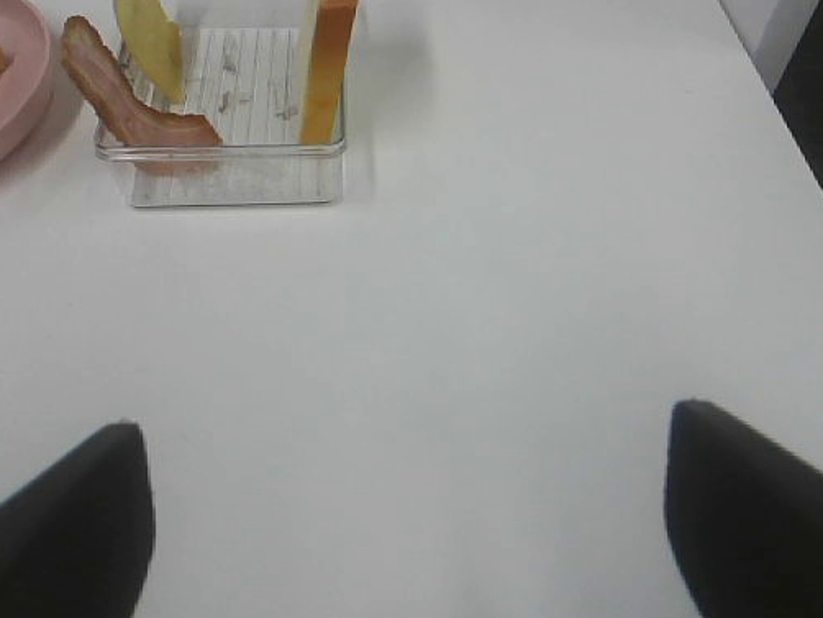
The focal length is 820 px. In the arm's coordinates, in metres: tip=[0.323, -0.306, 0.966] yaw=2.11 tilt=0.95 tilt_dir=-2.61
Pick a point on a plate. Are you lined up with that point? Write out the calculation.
Plate: at (12, 113)
Where the gripper would land if it went straight down: below the image
Gap right in the image: about -0.207 m
Gap up in the image: about 0.289 m
Image right, in the arm's axes = (cos(yaw), sin(yaw)) = (cos(2.11), sin(2.11)) = (-0.513, 0.858)
Image up, in the arm's axes = (-sin(yaw), cos(yaw)) = (-0.858, -0.513)
Move = gap right * image right + gap up * image up = -0.207 * (-0.513, 0.858) + 0.289 * (-0.858, -0.513) = (-0.142, -0.326) m
Goal = tip + move = (0.323, -0.306) + (-0.142, -0.326) = (0.181, -0.632) m
Distance to move = sqrt((-0.142)^2 + (-0.326)^2) = 0.356 m
Lined up (within 0.02 m)? 0.356 >= 0.02, so no
